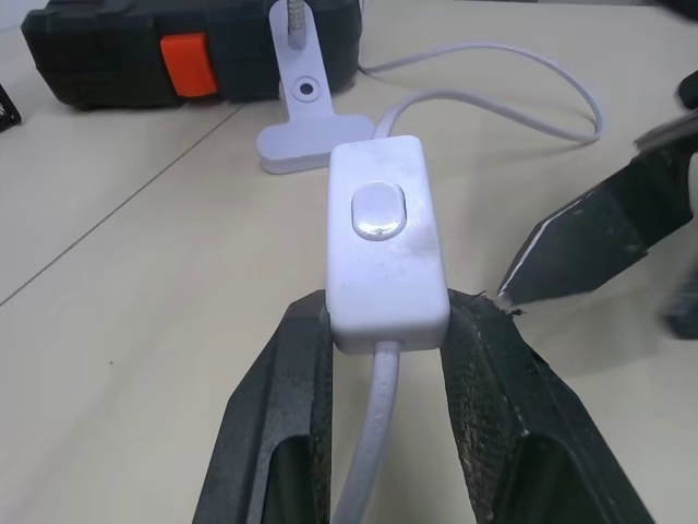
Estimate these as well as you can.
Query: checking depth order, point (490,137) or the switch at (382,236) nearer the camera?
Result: switch at (382,236)
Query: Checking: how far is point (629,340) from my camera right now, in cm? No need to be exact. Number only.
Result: 16
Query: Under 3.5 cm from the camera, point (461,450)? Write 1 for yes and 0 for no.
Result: 0
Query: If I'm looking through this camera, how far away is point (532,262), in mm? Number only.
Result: 134
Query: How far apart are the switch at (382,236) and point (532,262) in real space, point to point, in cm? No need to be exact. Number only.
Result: 7
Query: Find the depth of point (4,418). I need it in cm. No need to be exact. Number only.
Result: 16
